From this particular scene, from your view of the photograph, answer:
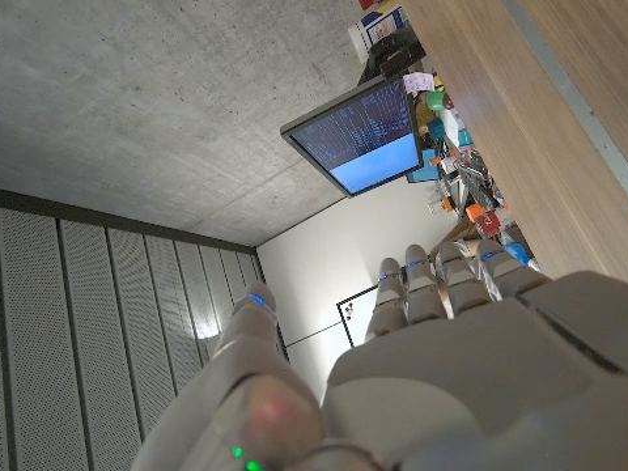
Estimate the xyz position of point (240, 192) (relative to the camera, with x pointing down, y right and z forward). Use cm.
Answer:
(-24.4, -45.5, 193.6)

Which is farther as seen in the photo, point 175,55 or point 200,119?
point 200,119

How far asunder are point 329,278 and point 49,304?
167.2 centimetres

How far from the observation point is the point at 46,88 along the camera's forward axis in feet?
3.456

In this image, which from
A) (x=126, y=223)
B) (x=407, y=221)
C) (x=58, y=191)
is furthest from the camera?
(x=407, y=221)

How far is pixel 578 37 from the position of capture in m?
0.184

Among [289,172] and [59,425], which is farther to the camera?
[289,172]

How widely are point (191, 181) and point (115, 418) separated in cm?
105.7

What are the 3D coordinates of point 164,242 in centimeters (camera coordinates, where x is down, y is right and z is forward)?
(4.7, -91.4, 194.2)

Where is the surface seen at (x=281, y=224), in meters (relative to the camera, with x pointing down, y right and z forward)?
(-0.083, -0.260, 2.571)

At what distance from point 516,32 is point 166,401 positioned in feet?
5.895

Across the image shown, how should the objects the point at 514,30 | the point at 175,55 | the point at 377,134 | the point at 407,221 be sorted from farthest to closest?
1. the point at 407,221
2. the point at 175,55
3. the point at 377,134
4. the point at 514,30

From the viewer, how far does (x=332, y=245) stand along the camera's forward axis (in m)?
2.518

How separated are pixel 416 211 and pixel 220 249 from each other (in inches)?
62.64

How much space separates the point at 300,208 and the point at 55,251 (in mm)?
1463

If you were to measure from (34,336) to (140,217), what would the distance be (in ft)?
2.499

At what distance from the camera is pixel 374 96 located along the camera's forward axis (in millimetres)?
784

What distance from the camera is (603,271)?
0.251 meters

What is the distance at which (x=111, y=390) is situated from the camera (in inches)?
52.69

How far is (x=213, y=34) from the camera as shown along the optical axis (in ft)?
3.441

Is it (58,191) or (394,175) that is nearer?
(394,175)

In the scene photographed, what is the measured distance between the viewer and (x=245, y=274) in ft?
8.270

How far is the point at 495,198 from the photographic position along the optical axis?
0.786m
